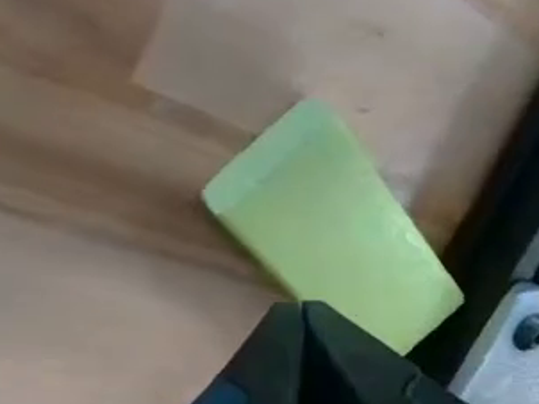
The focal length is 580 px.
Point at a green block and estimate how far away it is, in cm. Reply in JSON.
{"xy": [298, 195], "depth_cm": 12.1}
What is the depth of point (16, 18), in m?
0.10
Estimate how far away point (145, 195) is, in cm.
12.5
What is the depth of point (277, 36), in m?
0.12
